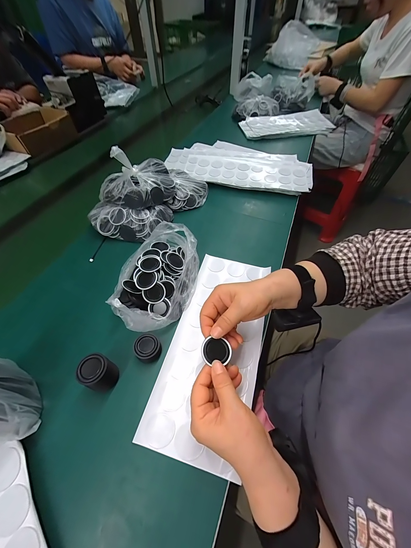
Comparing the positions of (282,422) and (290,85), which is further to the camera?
(290,85)

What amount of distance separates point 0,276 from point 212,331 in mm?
678

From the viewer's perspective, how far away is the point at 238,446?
206 mm

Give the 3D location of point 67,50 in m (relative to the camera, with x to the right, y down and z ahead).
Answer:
(-0.704, -1.140, 1.089)

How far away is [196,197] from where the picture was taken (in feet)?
1.79

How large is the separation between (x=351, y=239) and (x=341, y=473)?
0.29m

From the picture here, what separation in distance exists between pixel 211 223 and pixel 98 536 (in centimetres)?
53.1

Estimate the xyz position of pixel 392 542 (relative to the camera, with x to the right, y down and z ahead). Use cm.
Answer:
(13.6, 19.5, 15.5)

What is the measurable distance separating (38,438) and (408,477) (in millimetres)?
381

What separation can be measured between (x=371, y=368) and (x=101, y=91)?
1427 mm

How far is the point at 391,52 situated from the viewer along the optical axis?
801mm

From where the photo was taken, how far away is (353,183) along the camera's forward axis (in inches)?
45.94

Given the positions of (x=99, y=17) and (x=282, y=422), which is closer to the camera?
(x=282, y=422)

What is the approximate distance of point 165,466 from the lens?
26.2cm

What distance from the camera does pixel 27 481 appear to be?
0.802 ft

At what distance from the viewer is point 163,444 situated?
0.900 ft

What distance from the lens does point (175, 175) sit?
54.5 centimetres

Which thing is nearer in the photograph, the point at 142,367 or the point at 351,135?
the point at 142,367

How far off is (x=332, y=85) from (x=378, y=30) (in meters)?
0.19

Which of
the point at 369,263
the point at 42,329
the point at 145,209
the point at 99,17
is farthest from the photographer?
the point at 99,17

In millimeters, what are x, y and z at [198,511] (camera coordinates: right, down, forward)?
(-8, 269, 242)

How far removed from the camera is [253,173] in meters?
0.62

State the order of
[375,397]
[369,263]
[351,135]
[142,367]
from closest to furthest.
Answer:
[375,397] < [369,263] < [142,367] < [351,135]
